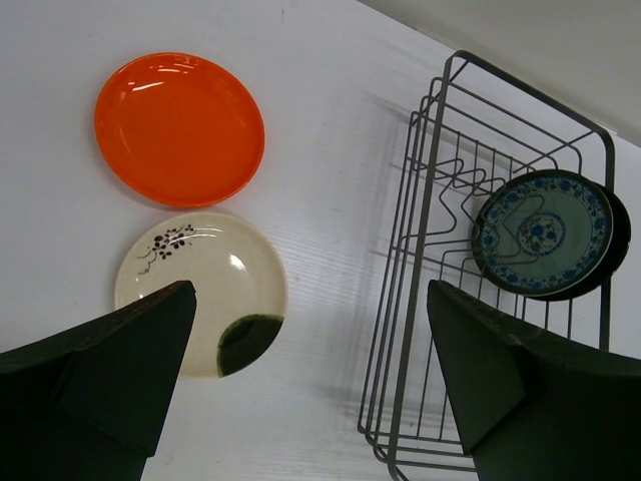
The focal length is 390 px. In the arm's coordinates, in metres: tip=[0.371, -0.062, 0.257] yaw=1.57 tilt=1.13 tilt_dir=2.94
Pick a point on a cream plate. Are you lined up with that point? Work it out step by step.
Cream plate: pixel (210, 250)
Spot straight below the gripper: (218, 310)
Error right in the picture: about -0.010 m
Error up in the picture: about 0.056 m
Picture right, in the arm's axes = (cos(yaw), sin(yaw)) = (cos(1.57), sin(1.57)) = (0.001, 1.000)
Picture up, in the arm's axes = (-sin(yaw), cos(yaw)) = (-1.000, 0.001)
Move = error right * picture right + error up * picture up = -0.010 * (0.001, 1.000) + 0.056 * (-1.000, 0.001) = (-0.056, -0.010) m
Goal = tip + move = (0.371, -0.062) + (-0.056, -0.010) = (0.315, -0.072) m
Length of the move = sqrt((-0.056)^2 + (-0.010)^2) = 0.057 m
Lined up (within 0.02 m)? 0.057 >= 0.02, so no
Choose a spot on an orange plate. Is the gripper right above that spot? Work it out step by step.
Orange plate: pixel (181, 130)
Spot straight below the gripper: (218, 310)
Error right in the picture: about -0.044 m
Error up in the picture: about 0.170 m
Picture right, in the arm's axes = (cos(yaw), sin(yaw)) = (cos(1.57), sin(1.57)) = (0.001, 1.000)
Picture up, in the arm's axes = (-sin(yaw), cos(yaw)) = (-1.000, 0.001)
Move = error right * picture right + error up * picture up = -0.044 * (0.001, 1.000) + 0.170 * (-1.000, 0.001) = (-0.170, -0.044) m
Goal = tip + move = (0.371, -0.062) + (-0.170, -0.044) = (0.201, -0.106) m
Length of the move = sqrt((-0.170)^2 + (-0.044)^2) = 0.176 m
Lined up (within 0.02 m)? 0.176 >= 0.02, so no
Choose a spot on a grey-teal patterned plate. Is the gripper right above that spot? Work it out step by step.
Grey-teal patterned plate: pixel (544, 235)
Spot straight below the gripper: (218, 310)
Error right in the picture: about 0.345 m
Error up in the picture: about 0.082 m
Picture right, in the arm's axes = (cos(yaw), sin(yaw)) = (cos(1.57), sin(1.57)) = (0.001, 1.000)
Picture up, in the arm's axes = (-sin(yaw), cos(yaw)) = (-1.000, 0.001)
Move = error right * picture right + error up * picture up = 0.345 * (0.001, 1.000) + 0.082 * (-1.000, 0.001) = (-0.082, 0.345) m
Goal = tip + move = (0.371, -0.062) + (-0.082, 0.345) = (0.289, 0.283) m
Length of the move = sqrt((-0.082)^2 + 0.345^2) = 0.355 m
Lined up (within 0.02 m)? 0.355 >= 0.02, so no
